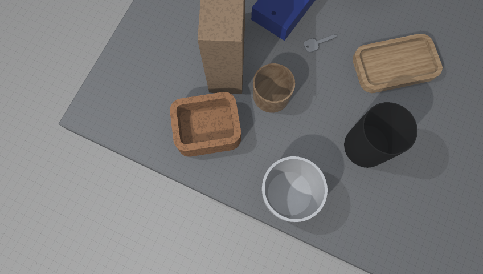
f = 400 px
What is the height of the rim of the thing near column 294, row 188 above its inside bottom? 5 centimeters
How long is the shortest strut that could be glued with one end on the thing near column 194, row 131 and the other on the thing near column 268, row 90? 3 centimeters
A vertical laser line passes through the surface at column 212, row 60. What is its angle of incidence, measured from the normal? 90°
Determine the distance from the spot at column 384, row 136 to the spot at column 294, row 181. 14 centimeters
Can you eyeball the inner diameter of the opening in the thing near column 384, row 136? 6 centimeters
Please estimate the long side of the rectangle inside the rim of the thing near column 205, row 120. 7 centimeters
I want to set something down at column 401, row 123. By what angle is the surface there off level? 89°
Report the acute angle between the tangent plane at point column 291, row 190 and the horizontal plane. 0°
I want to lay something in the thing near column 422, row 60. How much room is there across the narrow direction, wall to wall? 6 centimeters
